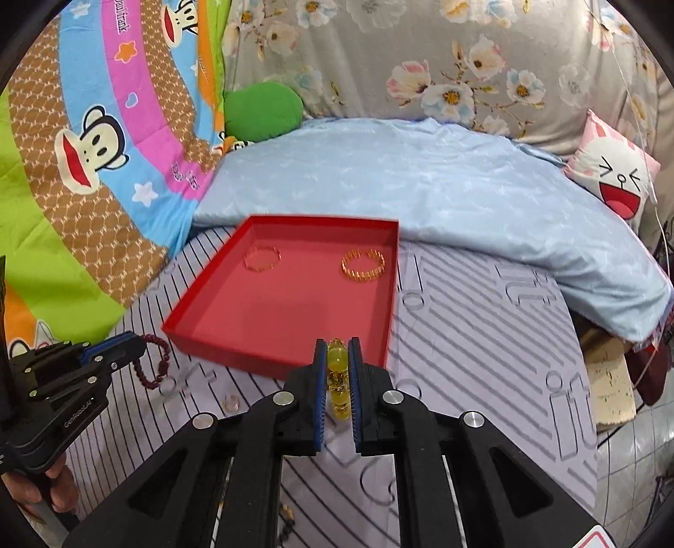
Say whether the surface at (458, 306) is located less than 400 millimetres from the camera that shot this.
yes
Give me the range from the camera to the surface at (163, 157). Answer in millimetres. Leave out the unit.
467
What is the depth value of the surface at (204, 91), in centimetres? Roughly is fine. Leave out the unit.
60
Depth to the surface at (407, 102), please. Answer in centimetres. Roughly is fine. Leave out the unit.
84
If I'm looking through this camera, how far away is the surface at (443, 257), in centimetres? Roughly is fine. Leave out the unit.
36
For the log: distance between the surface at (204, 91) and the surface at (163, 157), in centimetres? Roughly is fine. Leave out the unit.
35
